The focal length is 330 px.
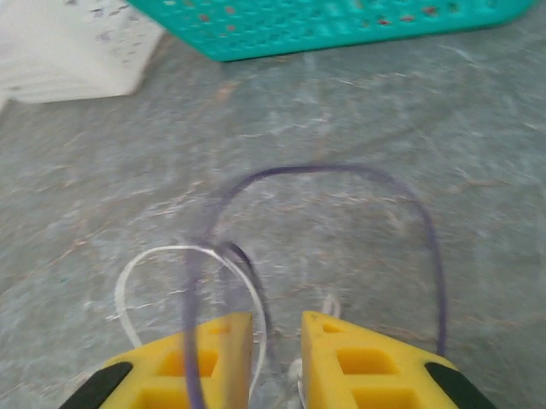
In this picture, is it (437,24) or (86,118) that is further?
(86,118)

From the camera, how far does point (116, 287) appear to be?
0.199 metres

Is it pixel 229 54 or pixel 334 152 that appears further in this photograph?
pixel 229 54

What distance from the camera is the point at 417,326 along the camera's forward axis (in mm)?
120

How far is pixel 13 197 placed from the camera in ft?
1.027

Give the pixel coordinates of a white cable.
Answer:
(171,248)

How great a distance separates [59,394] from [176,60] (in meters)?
0.247

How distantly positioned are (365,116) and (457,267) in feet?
0.277

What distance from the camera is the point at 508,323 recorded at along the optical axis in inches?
4.26

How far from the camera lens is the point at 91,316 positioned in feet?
0.651

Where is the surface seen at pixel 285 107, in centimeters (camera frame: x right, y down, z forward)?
(0.5, -5.5, 19.5)

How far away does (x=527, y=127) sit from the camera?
130mm

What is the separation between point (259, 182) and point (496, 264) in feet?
0.370

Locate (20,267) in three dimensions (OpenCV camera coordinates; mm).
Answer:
(-198, 51, 256)

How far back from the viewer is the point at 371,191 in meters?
0.149

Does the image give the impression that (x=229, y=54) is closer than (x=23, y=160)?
Yes

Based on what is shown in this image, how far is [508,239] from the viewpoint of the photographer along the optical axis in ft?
0.386

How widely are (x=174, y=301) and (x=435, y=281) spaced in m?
0.126
